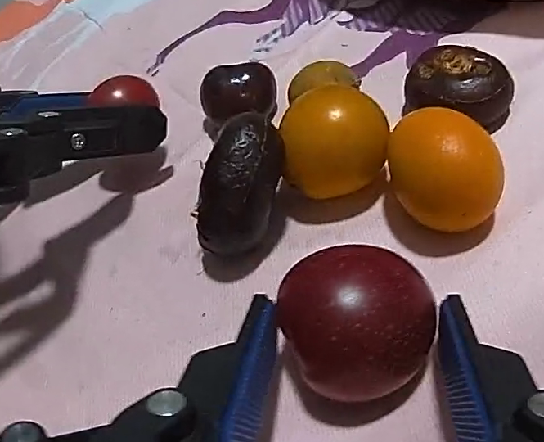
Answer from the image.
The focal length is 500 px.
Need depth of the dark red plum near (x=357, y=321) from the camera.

10.8 centimeters

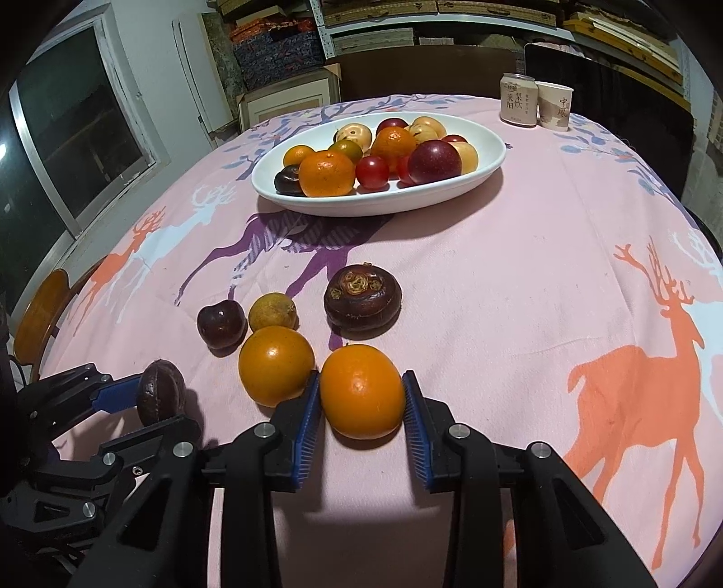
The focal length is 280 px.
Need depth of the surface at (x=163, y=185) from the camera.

101.9 centimeters

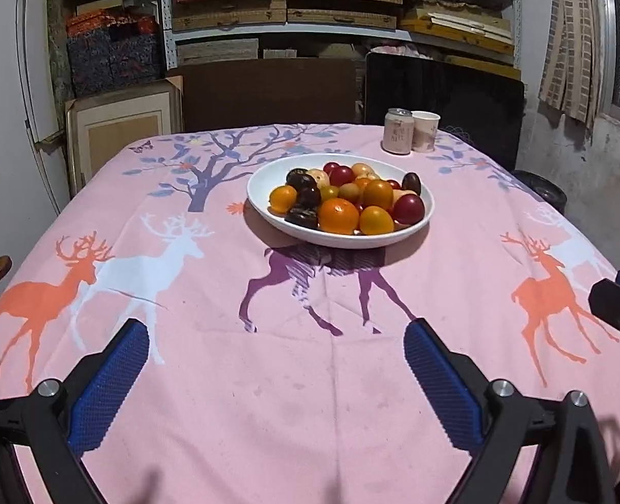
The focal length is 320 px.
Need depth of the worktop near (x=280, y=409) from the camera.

20.9 centimeters

